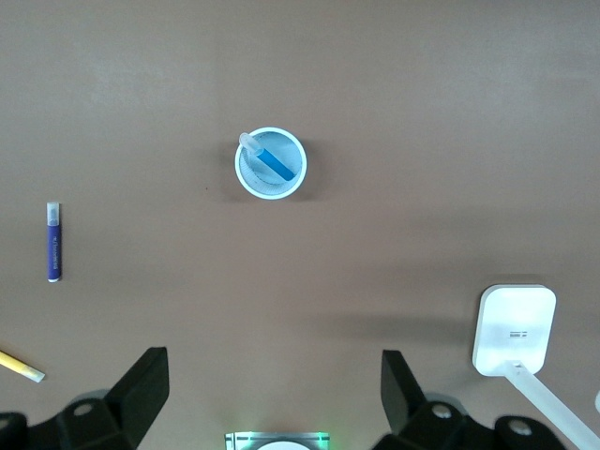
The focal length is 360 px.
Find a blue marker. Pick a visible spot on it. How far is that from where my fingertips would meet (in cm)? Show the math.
Where the fingertips would meet: pixel (278, 358), depth: about 16.4 cm
Blue marker: pixel (52, 208), depth: about 56.2 cm
Forward = object depth - fingertip depth = 56.2 - 16.4 = 39.8 cm
Right of the fingertips: about -37.9 cm
Down from the fingertips: about -8.8 cm
Distance = sqrt(forward^2 + right^2 + down^2) = sqrt(39.8^2 + (-37.9)^2 + (-8.8)^2) = 55.7 cm
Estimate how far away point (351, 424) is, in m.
0.674
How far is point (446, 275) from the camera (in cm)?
59.9
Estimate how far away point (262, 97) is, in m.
0.527
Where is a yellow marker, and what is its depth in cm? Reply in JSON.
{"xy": [28, 369], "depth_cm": 63.4}
